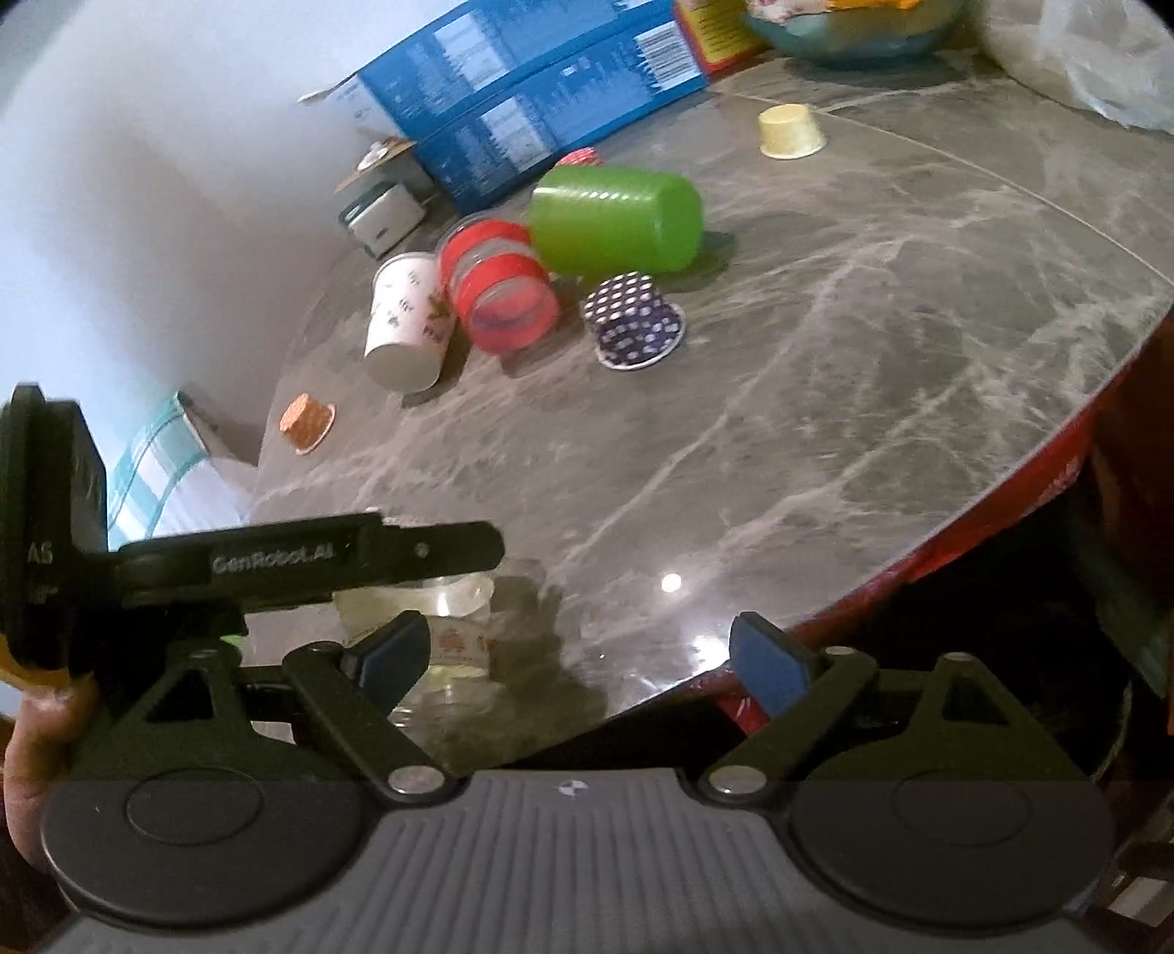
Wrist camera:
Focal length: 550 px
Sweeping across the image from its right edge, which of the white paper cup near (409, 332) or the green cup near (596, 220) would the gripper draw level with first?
The green cup
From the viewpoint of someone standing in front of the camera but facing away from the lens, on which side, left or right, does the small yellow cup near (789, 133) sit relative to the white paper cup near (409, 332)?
Right
